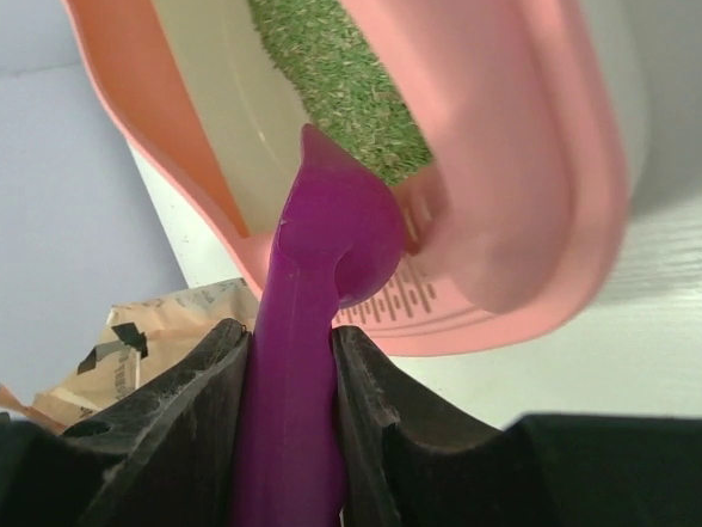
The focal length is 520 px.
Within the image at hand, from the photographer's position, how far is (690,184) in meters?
0.209

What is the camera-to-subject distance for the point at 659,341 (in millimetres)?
243

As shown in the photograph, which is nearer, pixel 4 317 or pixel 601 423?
pixel 601 423

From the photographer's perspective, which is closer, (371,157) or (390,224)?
(390,224)

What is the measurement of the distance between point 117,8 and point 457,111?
29.6 cm

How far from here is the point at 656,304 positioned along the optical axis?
23.8 centimetres

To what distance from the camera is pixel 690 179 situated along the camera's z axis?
0.208 m

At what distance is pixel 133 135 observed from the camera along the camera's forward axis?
0.320 meters

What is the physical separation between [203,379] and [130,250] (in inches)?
36.30

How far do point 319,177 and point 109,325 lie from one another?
31.1cm

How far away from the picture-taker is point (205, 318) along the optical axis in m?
0.442

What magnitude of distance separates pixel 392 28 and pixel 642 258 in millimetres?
158

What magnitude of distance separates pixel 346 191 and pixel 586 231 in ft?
0.243

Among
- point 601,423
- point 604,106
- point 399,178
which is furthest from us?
point 399,178

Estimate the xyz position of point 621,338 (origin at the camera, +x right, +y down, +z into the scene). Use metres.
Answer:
(0.128, 0.036, 0.258)

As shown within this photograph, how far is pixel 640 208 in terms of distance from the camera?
227 mm

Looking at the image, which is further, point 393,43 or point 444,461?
point 393,43

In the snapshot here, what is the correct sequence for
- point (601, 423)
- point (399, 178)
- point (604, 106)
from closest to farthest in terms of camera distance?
point (601, 423) < point (604, 106) < point (399, 178)

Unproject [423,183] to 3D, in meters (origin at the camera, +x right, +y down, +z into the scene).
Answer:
(0.028, -0.032, 0.208)

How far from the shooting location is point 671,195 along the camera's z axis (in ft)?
0.709

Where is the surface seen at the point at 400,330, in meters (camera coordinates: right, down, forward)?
(0.022, 0.030, 0.238)

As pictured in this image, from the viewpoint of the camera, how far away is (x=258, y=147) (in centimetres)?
38.3

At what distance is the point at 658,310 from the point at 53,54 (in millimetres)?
1007
